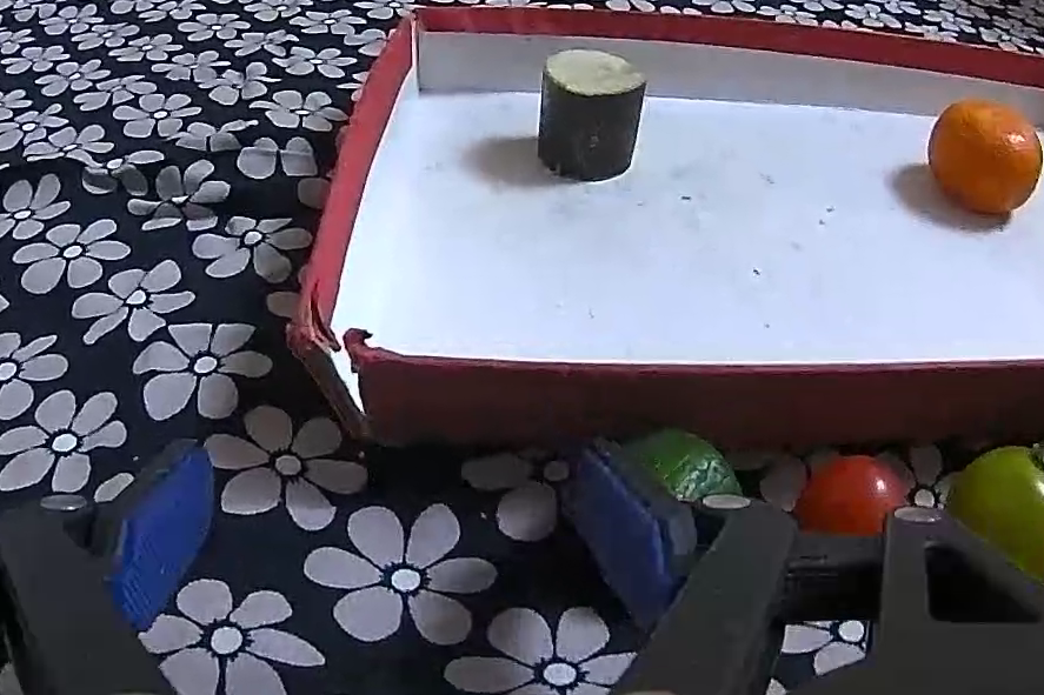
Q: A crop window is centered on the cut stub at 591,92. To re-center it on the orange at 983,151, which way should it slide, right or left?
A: right
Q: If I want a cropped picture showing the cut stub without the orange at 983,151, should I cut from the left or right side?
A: right
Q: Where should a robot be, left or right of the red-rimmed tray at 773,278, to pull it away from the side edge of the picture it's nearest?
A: left
